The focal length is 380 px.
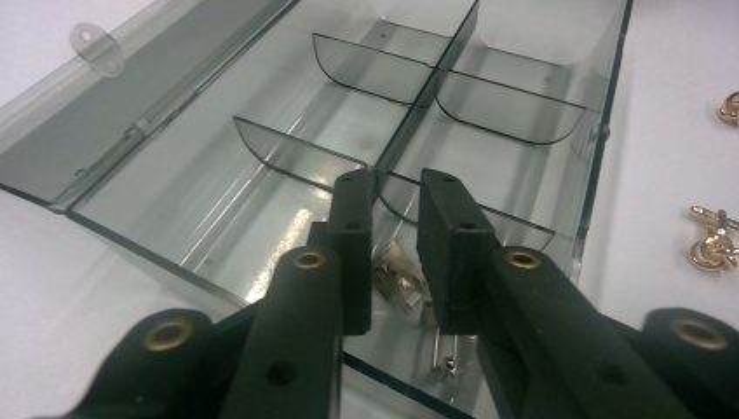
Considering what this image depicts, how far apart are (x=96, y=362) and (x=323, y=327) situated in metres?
0.107

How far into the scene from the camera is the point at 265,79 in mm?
153

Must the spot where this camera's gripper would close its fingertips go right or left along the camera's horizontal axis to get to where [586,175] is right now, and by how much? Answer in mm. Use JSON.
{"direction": "right", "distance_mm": 50}

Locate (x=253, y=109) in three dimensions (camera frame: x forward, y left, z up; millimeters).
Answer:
(154, 47, 41)

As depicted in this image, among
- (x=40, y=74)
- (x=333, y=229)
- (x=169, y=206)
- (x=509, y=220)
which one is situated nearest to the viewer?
(x=333, y=229)

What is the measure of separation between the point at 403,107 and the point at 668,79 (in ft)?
0.440

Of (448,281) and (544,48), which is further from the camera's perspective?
(544,48)

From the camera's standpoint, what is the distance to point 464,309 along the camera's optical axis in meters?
0.081

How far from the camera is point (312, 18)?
0.167m

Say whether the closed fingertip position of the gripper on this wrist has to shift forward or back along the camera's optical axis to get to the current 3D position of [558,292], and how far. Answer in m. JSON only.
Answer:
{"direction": "back", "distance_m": 0.049}

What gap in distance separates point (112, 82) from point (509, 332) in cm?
22.4

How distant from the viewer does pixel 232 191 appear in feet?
0.501

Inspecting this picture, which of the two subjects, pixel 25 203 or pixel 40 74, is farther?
pixel 40 74

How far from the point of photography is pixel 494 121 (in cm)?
16.2

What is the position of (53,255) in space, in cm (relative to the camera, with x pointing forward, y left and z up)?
(14.2, 11.9, -1.8)

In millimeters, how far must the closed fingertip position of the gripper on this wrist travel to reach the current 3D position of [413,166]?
51

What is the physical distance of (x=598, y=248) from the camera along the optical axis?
0.137 metres

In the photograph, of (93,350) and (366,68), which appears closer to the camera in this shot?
(93,350)

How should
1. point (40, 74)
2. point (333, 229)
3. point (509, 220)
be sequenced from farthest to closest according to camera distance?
1. point (40, 74)
2. point (509, 220)
3. point (333, 229)

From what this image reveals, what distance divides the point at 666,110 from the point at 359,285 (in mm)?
181

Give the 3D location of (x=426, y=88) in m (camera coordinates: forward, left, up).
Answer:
(0.147, -0.023, 0.047)

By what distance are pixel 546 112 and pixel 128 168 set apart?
0.482 ft

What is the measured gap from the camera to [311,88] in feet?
0.593

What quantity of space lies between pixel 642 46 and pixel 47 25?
0.343 meters

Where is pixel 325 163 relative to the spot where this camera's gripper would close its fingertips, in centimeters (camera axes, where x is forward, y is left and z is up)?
(2.5, 2.6, 2.3)

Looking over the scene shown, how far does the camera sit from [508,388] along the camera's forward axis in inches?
2.52

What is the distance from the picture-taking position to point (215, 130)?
0.138 meters
